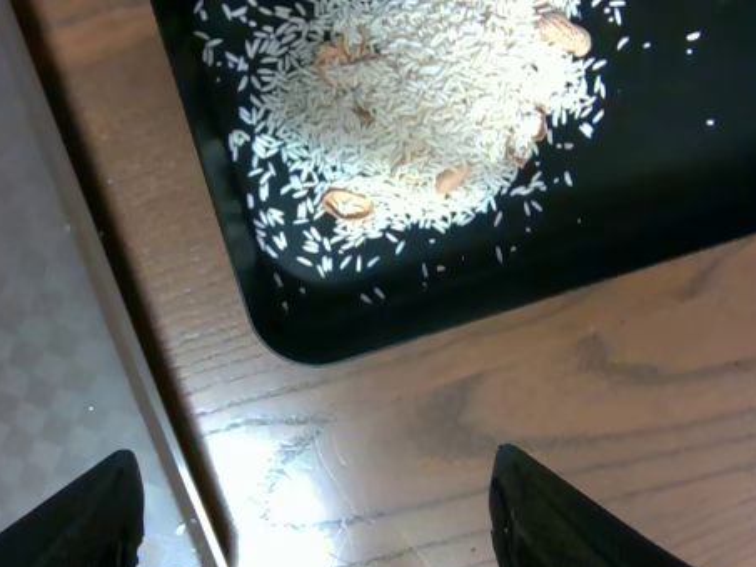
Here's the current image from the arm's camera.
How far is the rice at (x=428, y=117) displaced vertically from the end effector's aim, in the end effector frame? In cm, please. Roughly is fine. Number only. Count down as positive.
-5
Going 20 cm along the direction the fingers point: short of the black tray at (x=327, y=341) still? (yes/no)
no
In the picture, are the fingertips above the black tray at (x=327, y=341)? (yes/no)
no
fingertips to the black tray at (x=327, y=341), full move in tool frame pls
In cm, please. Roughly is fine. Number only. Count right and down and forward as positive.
[1, 4, 13]
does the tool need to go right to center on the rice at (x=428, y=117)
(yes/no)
yes
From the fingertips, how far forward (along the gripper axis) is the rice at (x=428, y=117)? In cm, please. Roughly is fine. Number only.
16
